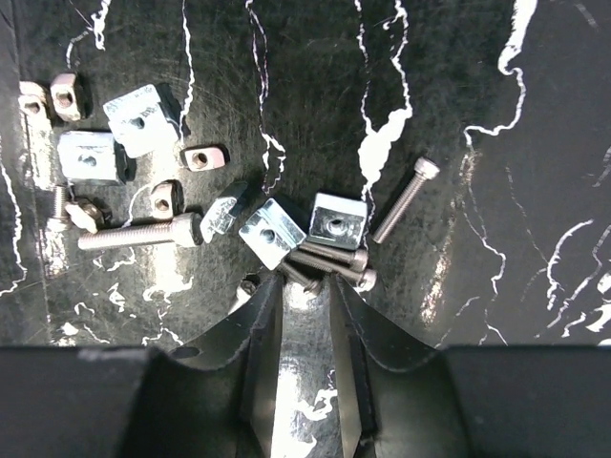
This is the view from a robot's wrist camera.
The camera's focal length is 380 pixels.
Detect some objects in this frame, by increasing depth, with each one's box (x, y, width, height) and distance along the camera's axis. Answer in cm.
1. small square metal nut: [200, 181, 48, 62], 12.2 cm
2. small square metal nut: [18, 81, 33, 47], 12.5 cm
3. small square metal nut: [51, 73, 34, 49], 12.5 cm
4. small square metal nut: [103, 85, 76, 73], 12.6 cm
5. small square metal nut: [57, 131, 70, 54], 12.9 cm
6. large silver bolt: [372, 157, 67, 86], 13.0 cm
7. small square metal nut: [179, 146, 46, 26], 13.3 cm
8. large silver bolt: [78, 213, 125, 37], 13.4 cm
9. small square metal nut: [240, 198, 66, 72], 13.5 cm
10. small square metal nut: [150, 180, 32, 40], 13.6 cm
11. small square metal nut: [308, 193, 60, 57], 13.7 cm
12. large silver bolt: [48, 185, 25, 47], 14.0 cm
13. large silver bolt: [298, 241, 71, 31], 14.6 cm
14. large silver bolt: [288, 250, 89, 41], 15.0 cm
15. large silver bolt: [277, 261, 46, 38], 15.3 cm

